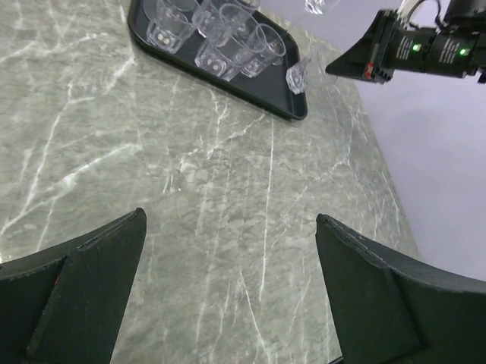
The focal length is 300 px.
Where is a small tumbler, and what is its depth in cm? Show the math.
Pixel: (223, 58)
Endpoints: (212, 33), (256, 56)
Apparent span = sqrt((256 - 212)^2 + (56 - 33)^2) = 50 px
Actual span: about 8.7 cm
Distance = focal length * actual span / apparent span = 300 * 8.7 / 50 = 52.2 cm
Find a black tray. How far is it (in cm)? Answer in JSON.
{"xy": [267, 91], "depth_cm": 55.8}
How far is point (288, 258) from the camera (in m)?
0.436
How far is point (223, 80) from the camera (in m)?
0.465
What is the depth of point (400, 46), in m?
0.426
